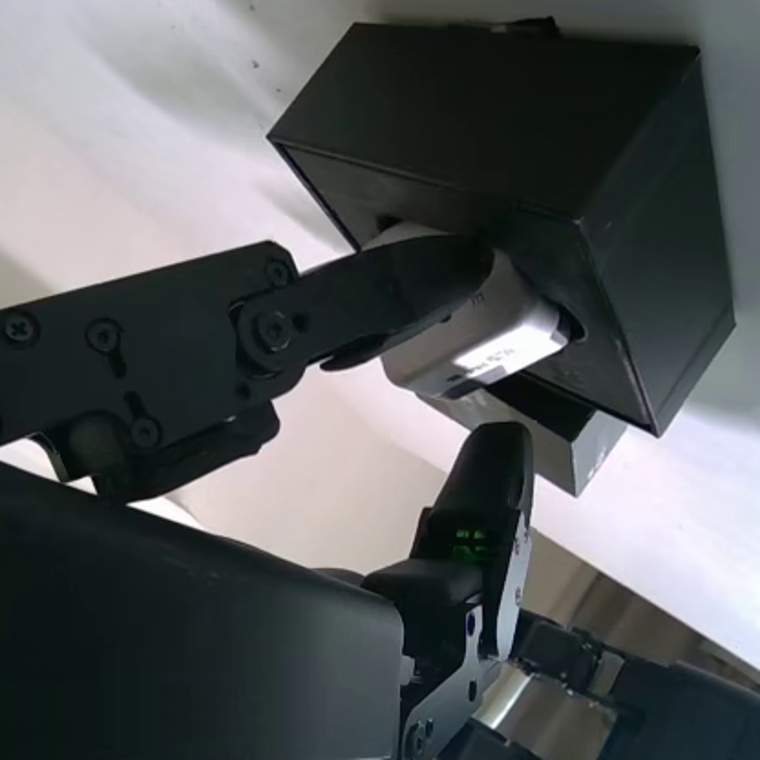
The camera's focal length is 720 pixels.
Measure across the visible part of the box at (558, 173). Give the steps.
Real span ~ 11.4 cm
Edges: (366, 24), (732, 309)
Apparent span = sqrt((732 - 366)**2 + (309 - 24)**2) = 464 px
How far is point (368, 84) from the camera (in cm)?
16.2
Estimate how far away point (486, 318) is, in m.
0.152
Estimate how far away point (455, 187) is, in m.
0.136
